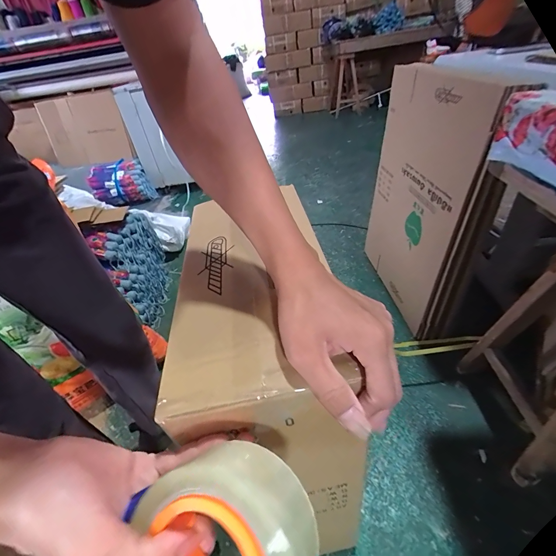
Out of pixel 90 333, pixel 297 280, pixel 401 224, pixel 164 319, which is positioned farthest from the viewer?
pixel 164 319

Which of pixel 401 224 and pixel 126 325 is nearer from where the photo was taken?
pixel 126 325

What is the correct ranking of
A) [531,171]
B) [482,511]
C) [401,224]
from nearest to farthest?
[531,171], [482,511], [401,224]

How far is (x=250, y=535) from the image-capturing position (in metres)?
0.152

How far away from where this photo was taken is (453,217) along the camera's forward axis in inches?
29.94

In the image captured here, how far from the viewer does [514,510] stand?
0.641 metres

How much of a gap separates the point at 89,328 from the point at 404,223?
0.958 metres

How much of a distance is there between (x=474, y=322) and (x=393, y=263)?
34.1cm

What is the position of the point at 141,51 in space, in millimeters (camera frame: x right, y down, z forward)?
(-119, -197, 262)

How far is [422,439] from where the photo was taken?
0.787 m

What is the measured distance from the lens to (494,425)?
80.5 centimetres

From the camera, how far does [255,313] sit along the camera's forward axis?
0.297 metres

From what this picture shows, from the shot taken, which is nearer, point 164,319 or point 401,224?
point 401,224

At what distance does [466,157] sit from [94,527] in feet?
2.675

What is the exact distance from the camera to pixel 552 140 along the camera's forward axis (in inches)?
15.93

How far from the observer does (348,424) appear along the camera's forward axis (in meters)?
0.213

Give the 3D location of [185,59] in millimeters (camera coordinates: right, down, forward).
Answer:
(-79, -187, 257)

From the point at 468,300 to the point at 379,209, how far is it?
0.482m

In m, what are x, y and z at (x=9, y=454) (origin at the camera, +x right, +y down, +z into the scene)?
(-0.163, 0.107, 0.182)

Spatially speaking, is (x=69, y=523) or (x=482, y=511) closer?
(x=69, y=523)

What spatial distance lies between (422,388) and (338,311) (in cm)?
81.2

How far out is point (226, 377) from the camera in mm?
248

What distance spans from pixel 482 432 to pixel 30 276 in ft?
3.413
